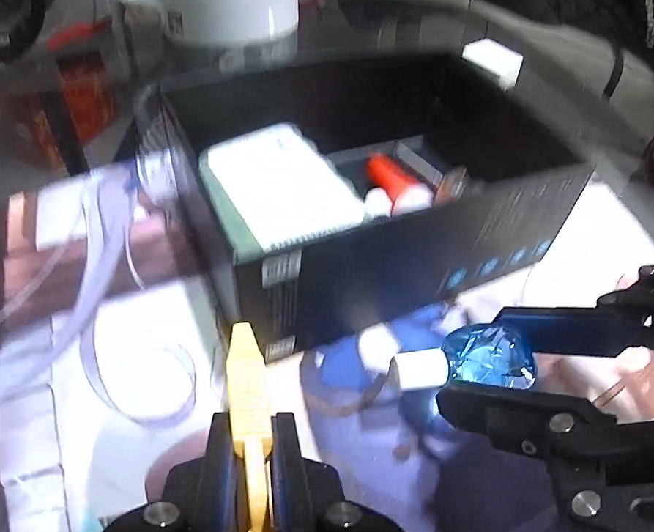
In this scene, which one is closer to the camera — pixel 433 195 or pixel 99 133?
pixel 433 195

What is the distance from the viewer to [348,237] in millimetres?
139

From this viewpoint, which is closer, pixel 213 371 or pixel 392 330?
pixel 213 371

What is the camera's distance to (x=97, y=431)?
0.16 m

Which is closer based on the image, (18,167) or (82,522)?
(82,522)

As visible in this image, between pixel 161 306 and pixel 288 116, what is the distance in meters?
0.12

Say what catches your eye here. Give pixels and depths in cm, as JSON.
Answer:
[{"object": "yellow clip", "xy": [250, 409], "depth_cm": 11.9}, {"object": "black box", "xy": [404, 262], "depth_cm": 16.5}]

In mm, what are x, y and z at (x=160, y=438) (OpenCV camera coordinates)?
(-65, 68, 159)

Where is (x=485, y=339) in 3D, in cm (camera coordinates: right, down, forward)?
(5.9, 2.6, 15.7)

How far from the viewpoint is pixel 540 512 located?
0.503ft

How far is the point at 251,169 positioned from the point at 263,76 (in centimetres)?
5.4

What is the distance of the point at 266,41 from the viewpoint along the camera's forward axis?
1.334 ft

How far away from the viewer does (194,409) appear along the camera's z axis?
6.66 inches

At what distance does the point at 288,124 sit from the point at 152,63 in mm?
230

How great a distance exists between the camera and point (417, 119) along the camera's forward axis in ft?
0.91

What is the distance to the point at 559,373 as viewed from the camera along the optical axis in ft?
0.65

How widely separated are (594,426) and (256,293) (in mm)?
108

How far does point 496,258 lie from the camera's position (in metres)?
0.20
